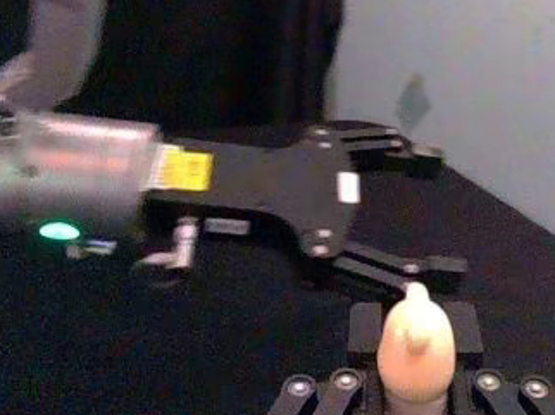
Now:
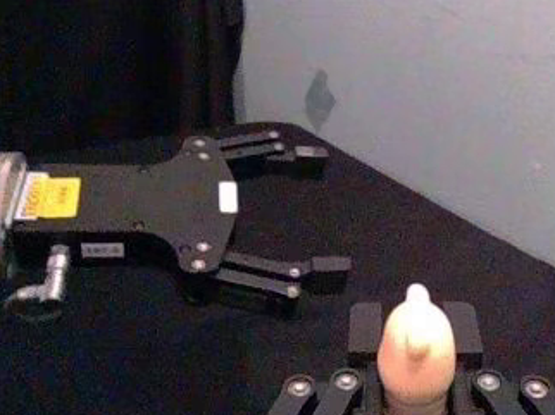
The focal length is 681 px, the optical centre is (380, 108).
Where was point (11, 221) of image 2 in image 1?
[147, 188]
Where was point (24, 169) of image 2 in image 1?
[161, 141]
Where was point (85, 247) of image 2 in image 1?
[210, 221]
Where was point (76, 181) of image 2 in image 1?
[206, 157]
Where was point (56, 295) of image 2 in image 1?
[184, 263]
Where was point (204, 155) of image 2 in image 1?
[325, 144]
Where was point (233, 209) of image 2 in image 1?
[354, 199]
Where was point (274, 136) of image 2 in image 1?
[393, 133]
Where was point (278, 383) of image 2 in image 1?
hidden
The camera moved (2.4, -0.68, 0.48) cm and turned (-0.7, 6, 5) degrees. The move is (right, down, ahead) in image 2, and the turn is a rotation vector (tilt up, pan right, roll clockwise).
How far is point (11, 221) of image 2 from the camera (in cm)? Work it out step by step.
Same point in image 1: (147, 188)
Lens distortion: small
With the camera's turn undone = (147, 188) rotated by (0.7, -6, -5) degrees = (73, 207)
Shift in x = 73 - 11 = 62 px
Pixels from centre = 73 - 380 = -307 px
Depth = (focal length * move right - pixels from centre * move ahead) / shift = (681 * 2.4 - (-307) * 0.48) / 62 = (1634.4 - (-147.36)) / 62 = 1781.76 / 62 = 28.7 cm
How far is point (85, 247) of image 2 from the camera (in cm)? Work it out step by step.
Same point in image 1: (210, 221)
Lens distortion: small
With the camera's turn undone = (210, 221) rotated by (0.7, -6, -5) degrees = (143, 234)
Shift in x = 143 - 85 = 58 px
Pixels from centre = 143 - 380 = -237 px
Depth = (focal length * move right - pixels from centre * move ahead) / shift = (681 * 2.4 - (-237) * 0.48) / 58 = (1634.4 - (-113.76)) / 58 = 1748.16 / 58 = 30.1 cm
